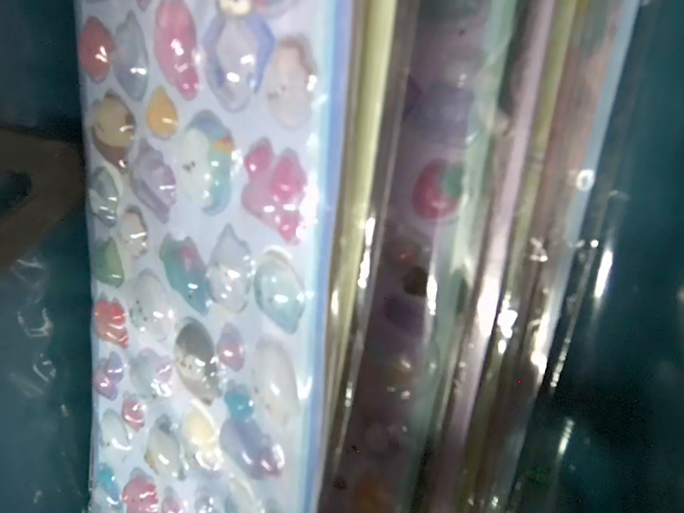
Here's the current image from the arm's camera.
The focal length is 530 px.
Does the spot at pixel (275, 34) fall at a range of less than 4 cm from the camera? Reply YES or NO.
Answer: NO
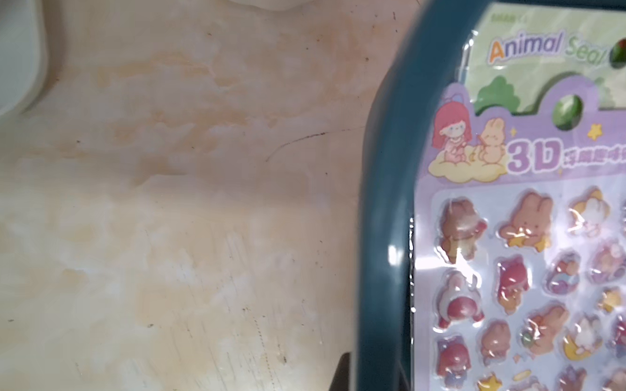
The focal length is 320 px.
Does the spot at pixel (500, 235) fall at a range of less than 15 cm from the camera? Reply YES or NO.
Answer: YES
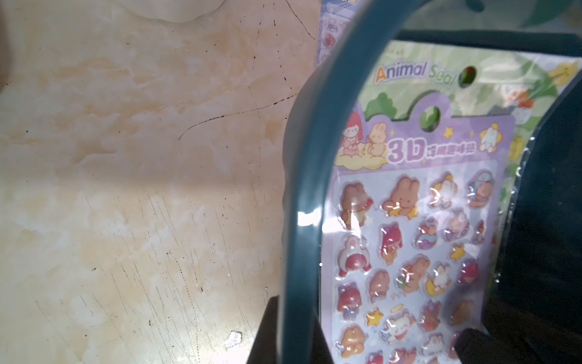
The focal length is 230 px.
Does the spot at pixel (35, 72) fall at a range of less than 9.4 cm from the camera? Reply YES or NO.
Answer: NO
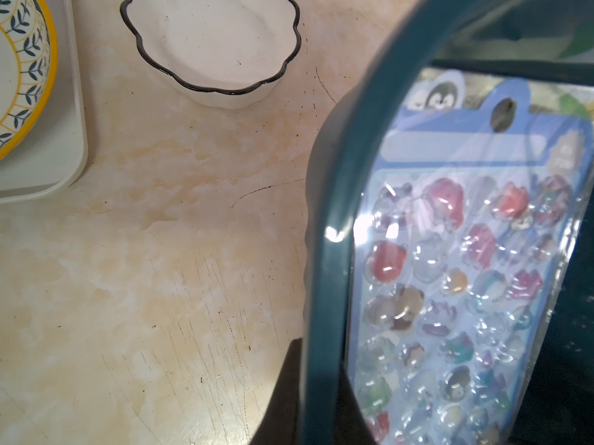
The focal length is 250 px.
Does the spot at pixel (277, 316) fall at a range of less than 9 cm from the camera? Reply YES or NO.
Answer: NO
